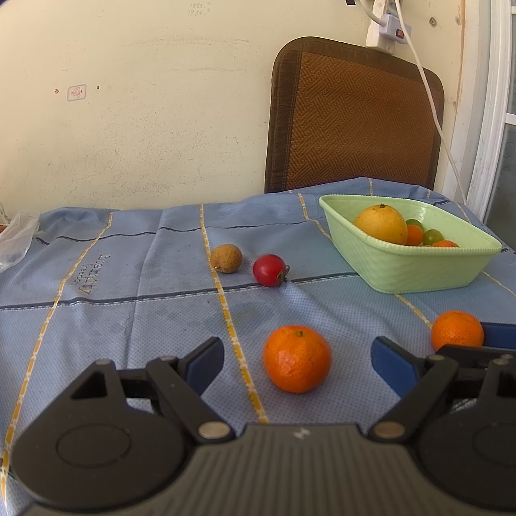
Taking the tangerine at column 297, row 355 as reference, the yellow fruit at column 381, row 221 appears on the right side in the photo.
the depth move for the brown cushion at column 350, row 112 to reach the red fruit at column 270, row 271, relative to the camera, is closer
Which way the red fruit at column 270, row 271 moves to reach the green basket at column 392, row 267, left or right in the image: right.
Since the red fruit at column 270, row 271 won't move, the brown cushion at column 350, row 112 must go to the left in the image to meet it.
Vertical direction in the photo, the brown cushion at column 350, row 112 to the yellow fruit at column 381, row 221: down.
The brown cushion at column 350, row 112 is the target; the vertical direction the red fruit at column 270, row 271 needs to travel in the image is up.
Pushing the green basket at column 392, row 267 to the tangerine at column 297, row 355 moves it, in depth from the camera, closer
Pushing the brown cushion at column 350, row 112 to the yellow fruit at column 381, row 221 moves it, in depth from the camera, closer
